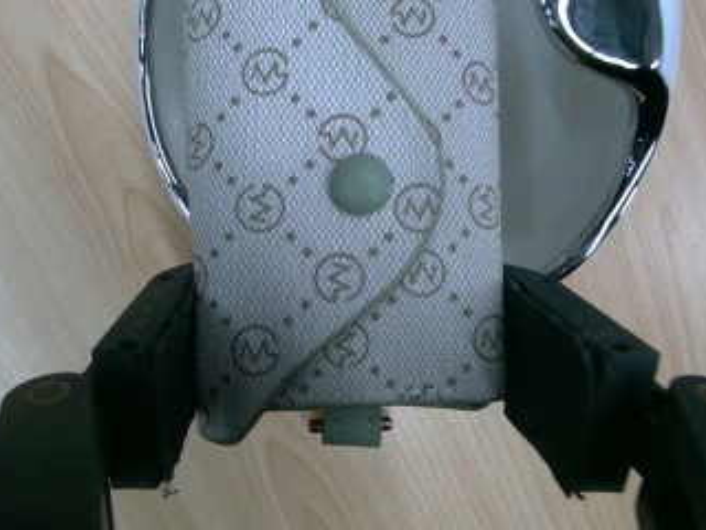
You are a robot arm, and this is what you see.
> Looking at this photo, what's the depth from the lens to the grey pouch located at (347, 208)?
Close to 8.2 cm.
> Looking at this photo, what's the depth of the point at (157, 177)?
Close to 18.7 cm.
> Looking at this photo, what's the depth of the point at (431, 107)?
Close to 8.4 cm.
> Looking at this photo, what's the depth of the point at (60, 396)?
Close to 6.1 cm.
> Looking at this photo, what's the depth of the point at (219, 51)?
Close to 8.1 cm.
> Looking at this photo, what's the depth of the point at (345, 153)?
Close to 8.2 cm.
